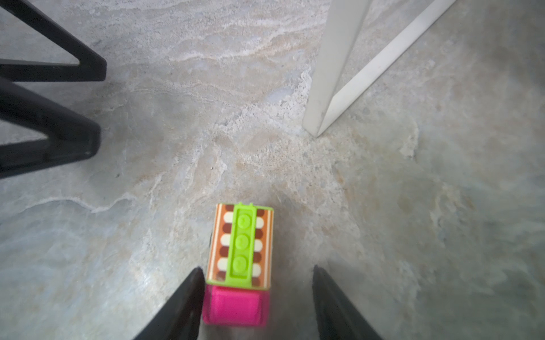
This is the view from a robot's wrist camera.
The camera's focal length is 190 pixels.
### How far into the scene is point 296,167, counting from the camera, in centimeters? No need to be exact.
12 cm

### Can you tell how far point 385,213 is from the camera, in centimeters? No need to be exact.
11 cm

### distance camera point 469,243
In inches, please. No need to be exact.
4 in

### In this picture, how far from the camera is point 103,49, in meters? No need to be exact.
0.16 m

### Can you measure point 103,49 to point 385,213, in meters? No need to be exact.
0.24 m

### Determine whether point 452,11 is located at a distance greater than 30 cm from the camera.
no

